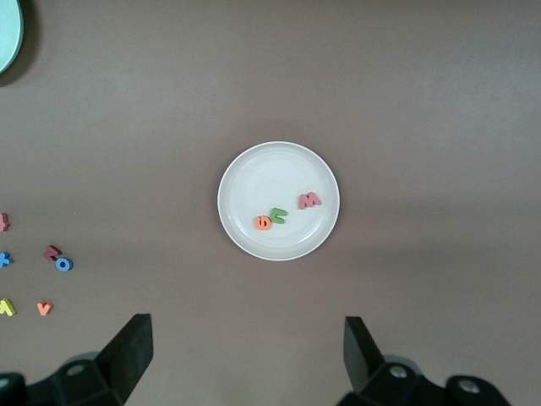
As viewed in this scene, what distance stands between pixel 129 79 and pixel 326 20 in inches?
12.80

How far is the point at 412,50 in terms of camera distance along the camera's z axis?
504mm

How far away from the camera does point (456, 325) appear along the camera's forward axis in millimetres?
595

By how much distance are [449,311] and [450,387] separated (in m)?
0.579

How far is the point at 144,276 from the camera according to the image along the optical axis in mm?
595

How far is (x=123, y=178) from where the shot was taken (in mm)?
558

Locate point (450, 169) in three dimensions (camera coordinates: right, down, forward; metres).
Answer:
(0.296, -0.058, 0.539)

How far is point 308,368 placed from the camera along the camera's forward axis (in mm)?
622

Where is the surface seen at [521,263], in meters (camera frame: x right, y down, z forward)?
(0.435, 0.104, 0.567)

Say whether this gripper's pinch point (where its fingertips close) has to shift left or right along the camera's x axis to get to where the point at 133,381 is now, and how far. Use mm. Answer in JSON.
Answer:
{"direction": "left", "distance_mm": 44}

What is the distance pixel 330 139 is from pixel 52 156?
1.551 feet

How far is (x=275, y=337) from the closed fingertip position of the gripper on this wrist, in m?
0.487

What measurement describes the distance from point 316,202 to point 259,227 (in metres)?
0.107

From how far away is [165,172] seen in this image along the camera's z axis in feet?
1.819

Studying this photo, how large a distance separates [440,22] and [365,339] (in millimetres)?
544

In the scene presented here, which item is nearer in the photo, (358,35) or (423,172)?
(358,35)

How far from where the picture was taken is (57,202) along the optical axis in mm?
571

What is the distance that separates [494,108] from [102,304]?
0.762 m

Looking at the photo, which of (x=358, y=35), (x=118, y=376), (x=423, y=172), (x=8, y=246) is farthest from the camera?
(x=8, y=246)

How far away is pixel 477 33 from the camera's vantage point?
497 millimetres

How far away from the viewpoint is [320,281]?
0.586 meters

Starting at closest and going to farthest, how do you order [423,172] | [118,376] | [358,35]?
[118,376] → [358,35] → [423,172]

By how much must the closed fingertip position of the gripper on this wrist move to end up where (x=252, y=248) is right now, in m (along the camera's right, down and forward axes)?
(-0.024, 0.015, 0.397)

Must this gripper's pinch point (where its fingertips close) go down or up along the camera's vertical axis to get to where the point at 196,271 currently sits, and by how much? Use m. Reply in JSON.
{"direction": "down", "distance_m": 0.061}

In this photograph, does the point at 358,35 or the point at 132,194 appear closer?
the point at 358,35

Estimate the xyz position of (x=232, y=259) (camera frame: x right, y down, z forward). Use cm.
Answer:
(-7.2, 9.8, 58.3)

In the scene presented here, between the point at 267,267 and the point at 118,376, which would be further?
the point at 267,267
